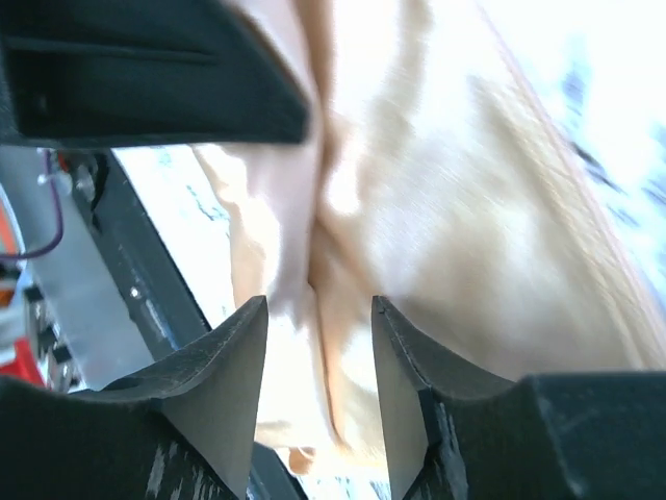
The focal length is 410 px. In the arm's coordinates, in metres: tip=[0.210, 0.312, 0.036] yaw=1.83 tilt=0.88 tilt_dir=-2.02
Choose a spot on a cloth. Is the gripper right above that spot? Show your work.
Cloth: pixel (433, 192)
Going straight down, the gripper lands at: (358, 286)
Offset right in the image ≈ 0.031 m
Offset up in the image ≈ 0.042 m
Image right, in the arm's axes = (cos(yaw), sin(yaw)) = (cos(1.83), sin(1.83)) = (-0.256, 0.967)
Image up, in the arm's axes = (-sin(yaw), cos(yaw)) = (-0.967, -0.256)
Move = offset right * image right + offset up * image up = 0.031 * (-0.256, 0.967) + 0.042 * (-0.967, -0.256) = (-0.049, 0.019) m
Goal = tip + move = (0.210, 0.312) + (-0.049, 0.019) = (0.161, 0.331) m
Length of the move = sqrt((-0.049)^2 + 0.019^2) = 0.053 m
Lined up (within 0.02 m)? 0.053 >= 0.02, so no
